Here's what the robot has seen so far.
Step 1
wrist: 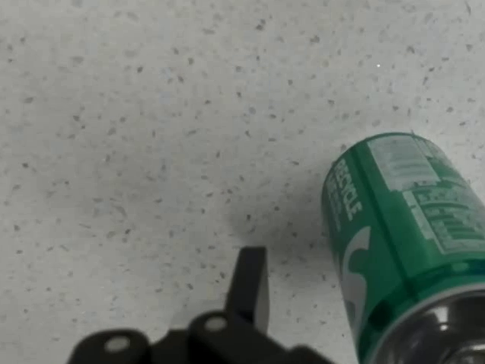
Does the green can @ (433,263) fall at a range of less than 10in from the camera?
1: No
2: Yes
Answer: 2: Yes
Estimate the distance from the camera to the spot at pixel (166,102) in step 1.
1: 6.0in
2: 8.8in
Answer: 2: 8.8in
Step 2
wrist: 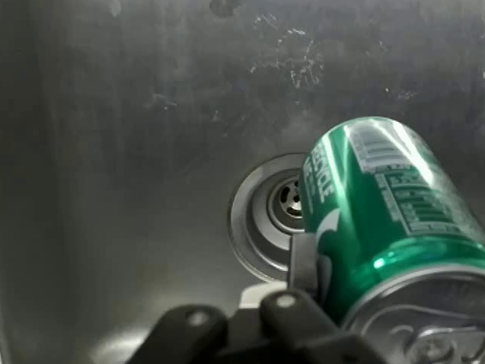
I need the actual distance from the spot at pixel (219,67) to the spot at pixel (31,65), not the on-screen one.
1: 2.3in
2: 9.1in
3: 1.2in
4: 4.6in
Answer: 4: 4.6in
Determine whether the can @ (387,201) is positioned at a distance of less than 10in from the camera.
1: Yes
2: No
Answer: 1: Yes
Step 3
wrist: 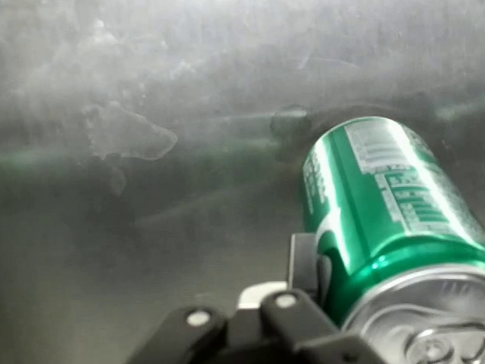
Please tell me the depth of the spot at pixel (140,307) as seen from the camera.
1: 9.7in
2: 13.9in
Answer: 1: 9.7in
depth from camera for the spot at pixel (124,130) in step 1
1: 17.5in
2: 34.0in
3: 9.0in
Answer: 3: 9.0in
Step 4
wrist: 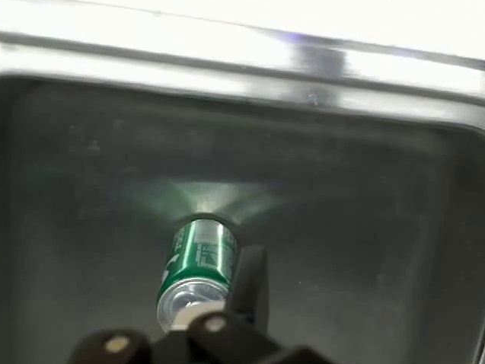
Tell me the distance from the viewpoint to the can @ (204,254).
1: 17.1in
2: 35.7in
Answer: 1: 17.1in
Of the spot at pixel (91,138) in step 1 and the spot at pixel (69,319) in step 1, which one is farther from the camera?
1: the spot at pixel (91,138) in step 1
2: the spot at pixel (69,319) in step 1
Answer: 2: the spot at pixel (69,319) in step 1
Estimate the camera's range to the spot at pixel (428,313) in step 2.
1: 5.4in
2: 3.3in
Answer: 1: 5.4in
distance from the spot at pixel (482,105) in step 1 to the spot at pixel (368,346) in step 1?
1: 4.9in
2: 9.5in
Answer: 1: 4.9in
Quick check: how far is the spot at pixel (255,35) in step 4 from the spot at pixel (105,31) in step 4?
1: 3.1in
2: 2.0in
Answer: 1: 3.1in
